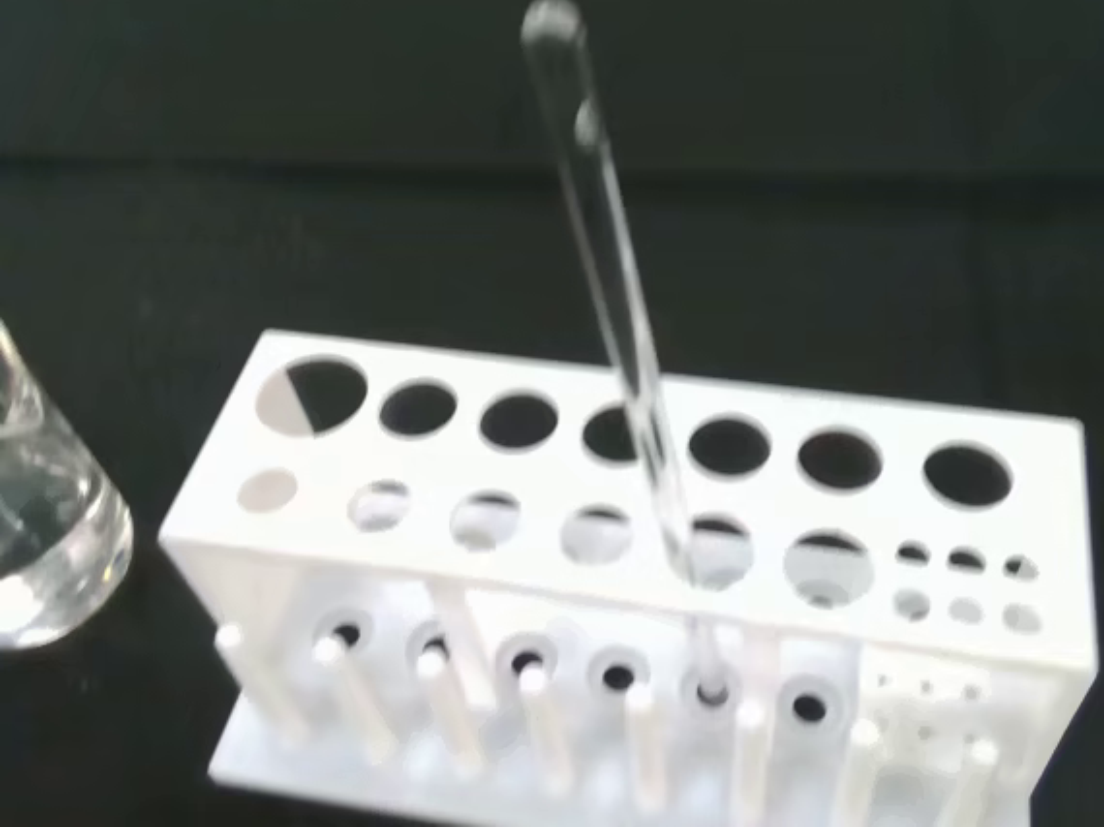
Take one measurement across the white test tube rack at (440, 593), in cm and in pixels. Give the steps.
Actual span: about 22.6 cm
Edges: (170, 555), (1094, 658)
Apparent span = sqrt((1094 - 170)^2 + (658 - 555)^2) = 930 px
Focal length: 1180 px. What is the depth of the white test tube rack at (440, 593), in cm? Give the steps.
Depth = focal length * actual span / apparent span = 1180 * 22.6 / 930 = 28.7 cm
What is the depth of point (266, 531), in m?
0.300
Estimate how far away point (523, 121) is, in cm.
54.0
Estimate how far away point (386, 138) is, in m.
0.538
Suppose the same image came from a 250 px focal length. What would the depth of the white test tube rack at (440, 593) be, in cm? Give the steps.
Depth = focal length * actual span / apparent span = 250 * 22.6 / 930 = 6.1 cm
